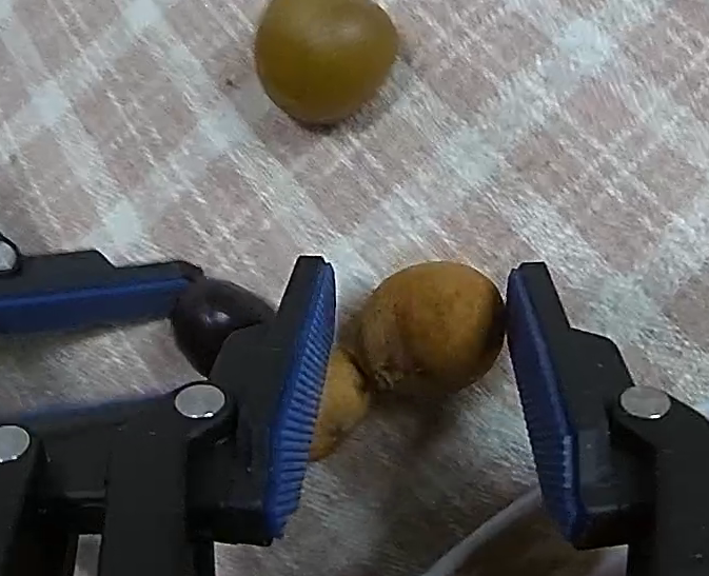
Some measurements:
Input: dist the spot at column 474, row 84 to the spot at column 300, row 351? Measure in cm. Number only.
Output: 8.0
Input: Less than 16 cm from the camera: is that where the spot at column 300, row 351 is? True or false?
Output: true
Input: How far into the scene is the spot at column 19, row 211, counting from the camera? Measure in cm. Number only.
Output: 17.4
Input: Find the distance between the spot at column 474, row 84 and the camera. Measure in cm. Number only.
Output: 14.2
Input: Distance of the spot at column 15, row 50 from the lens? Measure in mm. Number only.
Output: 182
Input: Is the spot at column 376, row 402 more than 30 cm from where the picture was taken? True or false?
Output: false
